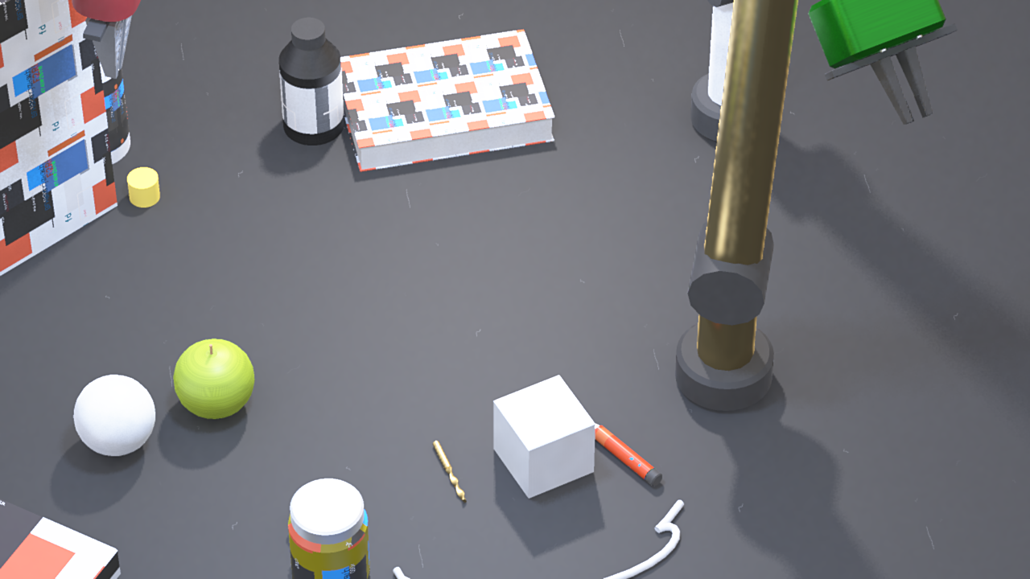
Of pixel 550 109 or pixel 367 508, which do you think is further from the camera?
pixel 550 109

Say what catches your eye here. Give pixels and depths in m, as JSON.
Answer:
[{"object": "block", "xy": [544, 436], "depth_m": 2.600}, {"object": "bottle", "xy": [311, 85], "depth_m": 2.872}]

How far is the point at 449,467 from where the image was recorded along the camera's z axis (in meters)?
2.651

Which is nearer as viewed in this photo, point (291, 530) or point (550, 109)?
point (291, 530)

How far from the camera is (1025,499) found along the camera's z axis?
2.634m

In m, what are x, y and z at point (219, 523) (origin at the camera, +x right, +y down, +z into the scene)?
(-0.240, 0.190, 2.615)

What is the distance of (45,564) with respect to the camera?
2546 millimetres

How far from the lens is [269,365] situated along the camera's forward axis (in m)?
2.736

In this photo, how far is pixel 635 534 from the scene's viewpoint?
2608mm

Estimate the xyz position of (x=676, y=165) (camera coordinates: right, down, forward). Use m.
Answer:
(0.146, -0.112, 2.908)

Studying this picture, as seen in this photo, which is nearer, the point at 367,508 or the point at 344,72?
the point at 367,508

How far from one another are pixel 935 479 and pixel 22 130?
82.0 cm

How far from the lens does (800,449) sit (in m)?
2.672

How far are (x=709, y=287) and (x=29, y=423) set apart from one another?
58.1 cm

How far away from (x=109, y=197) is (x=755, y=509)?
0.655m

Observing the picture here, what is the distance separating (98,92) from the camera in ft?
9.075

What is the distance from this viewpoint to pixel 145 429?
8.646 ft

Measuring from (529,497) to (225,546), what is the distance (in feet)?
0.823
